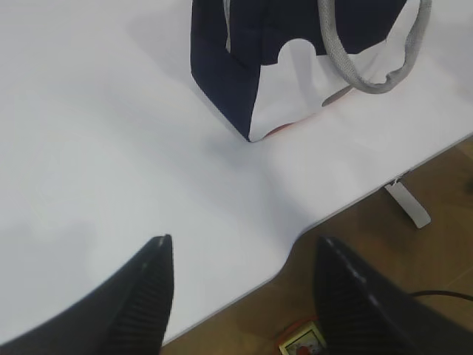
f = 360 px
Input: Which way is the grey webbing handle, left or right of the gripper jaws?
Output: Right
Input: Which way is the bag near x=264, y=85, left or right of the gripper jaws?
Output: Right
Input: Camera-to-bag range? No need to be exact. Don't use digits.
Output: Thirty-nine centimetres
Input: What forward advance puts the fingertips level with the grey webbing handle? No need to be exact. Don't use digits.
Output: Twenty-five centimetres
Input: Using the camera on the wrist, should the hand be nudged up or down to point right at the grey webbing handle?
Output: Up
